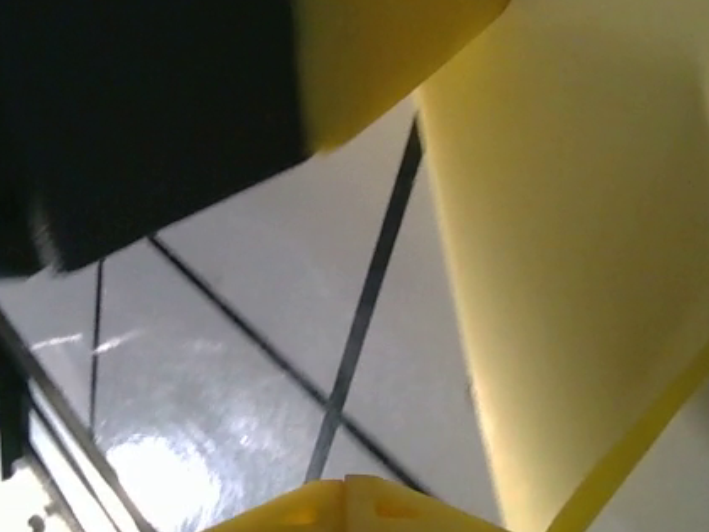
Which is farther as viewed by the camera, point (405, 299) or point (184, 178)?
point (405, 299)

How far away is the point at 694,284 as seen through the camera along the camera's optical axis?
0.273 feet

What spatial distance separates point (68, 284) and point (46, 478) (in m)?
0.119

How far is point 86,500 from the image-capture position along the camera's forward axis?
0.260 m

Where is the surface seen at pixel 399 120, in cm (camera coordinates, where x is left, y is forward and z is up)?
(-0.7, 11.0, 2.4)

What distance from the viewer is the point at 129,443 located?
218 mm

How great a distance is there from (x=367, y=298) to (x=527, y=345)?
0.033 metres

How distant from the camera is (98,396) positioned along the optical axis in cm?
22.8

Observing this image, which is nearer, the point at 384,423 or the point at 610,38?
the point at 610,38

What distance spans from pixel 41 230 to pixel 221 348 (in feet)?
0.306

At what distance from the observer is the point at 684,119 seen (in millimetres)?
80

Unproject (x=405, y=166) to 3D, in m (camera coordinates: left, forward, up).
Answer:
(-0.008, 0.111, 0.017)

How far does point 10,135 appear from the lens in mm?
67

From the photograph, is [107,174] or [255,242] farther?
[255,242]

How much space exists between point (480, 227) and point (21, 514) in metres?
0.332

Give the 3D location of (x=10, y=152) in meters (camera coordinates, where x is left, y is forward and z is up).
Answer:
(0.036, 0.069, 0.012)

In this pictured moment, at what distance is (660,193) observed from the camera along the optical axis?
0.084 meters

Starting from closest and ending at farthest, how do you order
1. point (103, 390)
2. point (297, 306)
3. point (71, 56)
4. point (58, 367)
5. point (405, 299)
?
point (71, 56) → point (405, 299) → point (297, 306) → point (103, 390) → point (58, 367)

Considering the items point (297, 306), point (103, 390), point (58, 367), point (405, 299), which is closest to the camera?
point (405, 299)

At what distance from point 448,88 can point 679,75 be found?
0.033 m

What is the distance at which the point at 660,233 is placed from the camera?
0.085 metres

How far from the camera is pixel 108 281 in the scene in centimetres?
20.2

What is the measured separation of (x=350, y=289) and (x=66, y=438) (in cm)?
18.8
